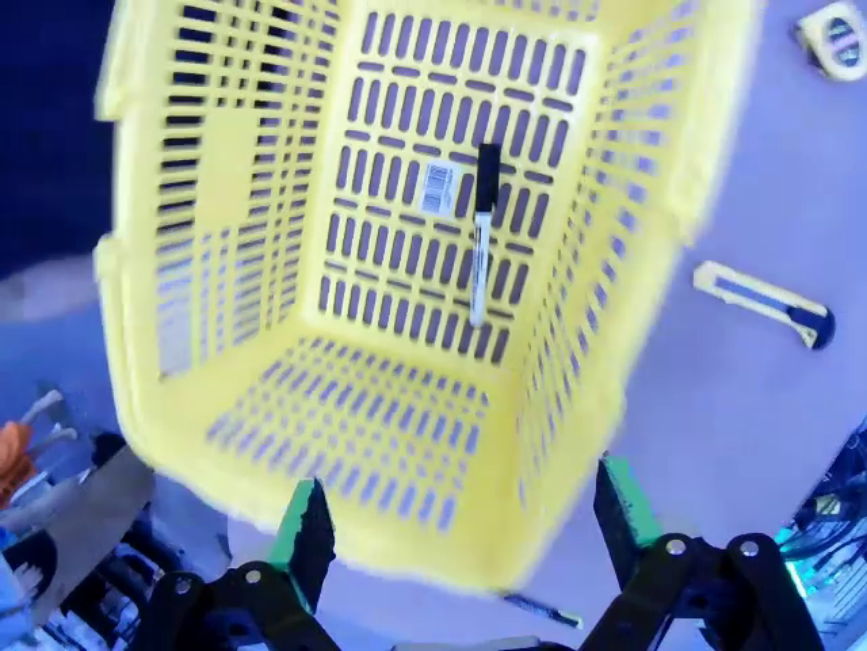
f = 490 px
With respect to the basket located at (285, 263), is the white label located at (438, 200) on the right or the left as seen in the photo? -> Right.
Is the white label narrower than a width of 5.6 centimeters? -> Yes.
